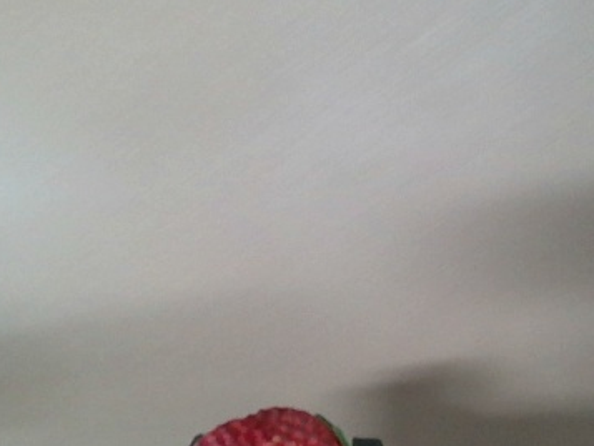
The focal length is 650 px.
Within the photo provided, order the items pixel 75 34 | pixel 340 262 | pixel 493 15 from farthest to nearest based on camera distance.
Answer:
pixel 75 34, pixel 340 262, pixel 493 15

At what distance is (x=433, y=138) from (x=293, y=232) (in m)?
0.053

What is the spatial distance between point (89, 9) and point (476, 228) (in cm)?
14.9

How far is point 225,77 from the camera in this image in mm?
207

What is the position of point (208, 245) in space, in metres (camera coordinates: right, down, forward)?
(-0.029, 0.008, 0.219)

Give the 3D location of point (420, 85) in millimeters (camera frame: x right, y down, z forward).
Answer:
(35, -39, 182)

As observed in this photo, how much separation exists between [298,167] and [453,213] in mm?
50

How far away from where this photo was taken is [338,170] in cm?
19.5

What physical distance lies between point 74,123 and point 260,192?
7.9cm

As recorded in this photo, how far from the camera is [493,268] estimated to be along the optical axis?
0.594 feet

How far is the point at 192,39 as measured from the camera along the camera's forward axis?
0.210 meters

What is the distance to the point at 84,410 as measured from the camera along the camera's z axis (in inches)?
9.90

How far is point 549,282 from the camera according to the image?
17.6 cm

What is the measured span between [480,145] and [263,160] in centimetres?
6.7

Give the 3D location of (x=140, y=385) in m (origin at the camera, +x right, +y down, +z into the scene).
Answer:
(-0.057, 0.060, 0.238)

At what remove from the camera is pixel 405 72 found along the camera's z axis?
18.4 cm

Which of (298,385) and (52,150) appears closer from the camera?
(298,385)

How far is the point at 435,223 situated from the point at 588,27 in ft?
0.216

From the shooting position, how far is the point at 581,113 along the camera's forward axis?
0.166 m

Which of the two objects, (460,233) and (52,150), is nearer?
(460,233)

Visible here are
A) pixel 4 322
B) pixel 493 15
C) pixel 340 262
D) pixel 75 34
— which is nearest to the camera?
pixel 493 15

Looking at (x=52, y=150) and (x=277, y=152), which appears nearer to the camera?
(x=277, y=152)

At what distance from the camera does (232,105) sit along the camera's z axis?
207 mm
